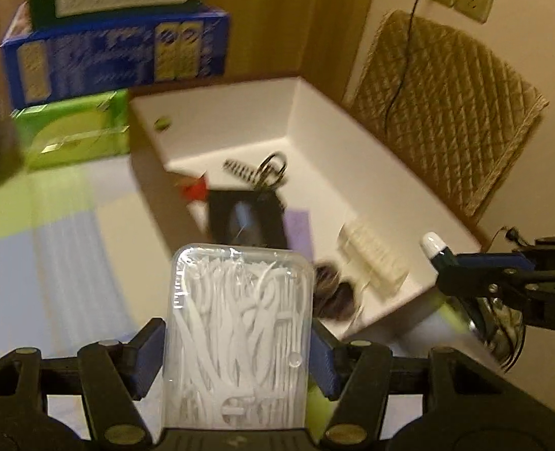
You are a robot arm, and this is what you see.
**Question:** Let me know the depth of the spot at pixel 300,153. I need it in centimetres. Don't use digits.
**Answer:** fifty-five centimetres

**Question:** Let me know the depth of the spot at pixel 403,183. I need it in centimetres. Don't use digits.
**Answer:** forty centimetres

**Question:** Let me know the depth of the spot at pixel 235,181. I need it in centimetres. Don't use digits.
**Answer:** forty-eight centimetres

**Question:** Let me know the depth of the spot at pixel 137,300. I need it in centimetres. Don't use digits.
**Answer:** thirty-four centimetres

